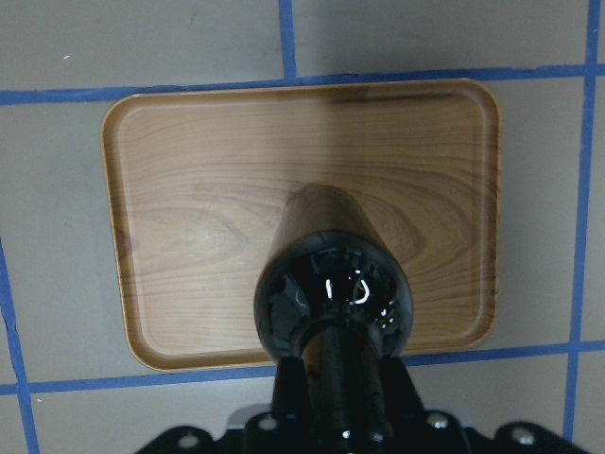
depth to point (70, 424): 38.1 centimetres
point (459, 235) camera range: 36.9 centimetres
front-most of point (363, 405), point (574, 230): point (363, 405)
